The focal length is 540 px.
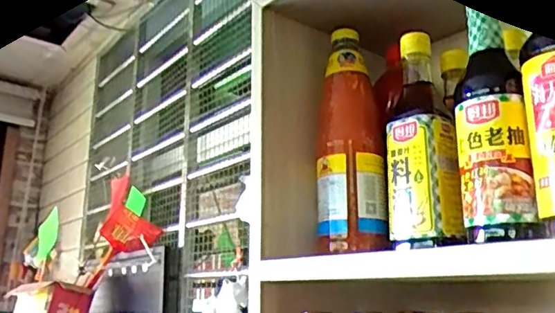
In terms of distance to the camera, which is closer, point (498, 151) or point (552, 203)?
point (552, 203)

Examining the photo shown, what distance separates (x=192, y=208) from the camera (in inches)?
58.98

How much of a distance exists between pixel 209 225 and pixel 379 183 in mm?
849

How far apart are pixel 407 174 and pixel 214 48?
5.067ft

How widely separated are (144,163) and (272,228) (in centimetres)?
206.9

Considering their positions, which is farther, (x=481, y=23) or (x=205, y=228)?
(x=205, y=228)

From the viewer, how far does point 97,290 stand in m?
1.769

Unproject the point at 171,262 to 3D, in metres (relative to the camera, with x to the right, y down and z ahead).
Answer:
(-0.280, 0.282, 1.442)

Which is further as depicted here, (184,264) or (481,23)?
(184,264)

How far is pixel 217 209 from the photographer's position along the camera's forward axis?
1.541 meters

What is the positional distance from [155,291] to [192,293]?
200 mm

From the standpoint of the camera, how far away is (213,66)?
1.941m

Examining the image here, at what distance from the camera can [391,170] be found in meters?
0.574

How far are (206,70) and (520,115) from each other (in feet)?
5.095

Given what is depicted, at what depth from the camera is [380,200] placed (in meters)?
0.583

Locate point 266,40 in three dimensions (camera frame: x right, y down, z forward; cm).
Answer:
(-1.4, -14.7, 68.9)

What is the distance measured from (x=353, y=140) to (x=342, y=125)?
2.5 cm

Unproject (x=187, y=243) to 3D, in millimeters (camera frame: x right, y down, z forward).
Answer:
(-231, 224, 1399)

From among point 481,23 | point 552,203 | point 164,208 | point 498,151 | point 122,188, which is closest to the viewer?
point 552,203

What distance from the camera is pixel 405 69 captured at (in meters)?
0.629

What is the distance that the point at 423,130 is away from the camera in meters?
0.554

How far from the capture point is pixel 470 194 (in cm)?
47.8

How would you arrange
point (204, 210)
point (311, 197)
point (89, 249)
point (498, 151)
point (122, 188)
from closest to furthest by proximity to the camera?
1. point (498, 151)
2. point (311, 197)
3. point (204, 210)
4. point (122, 188)
5. point (89, 249)
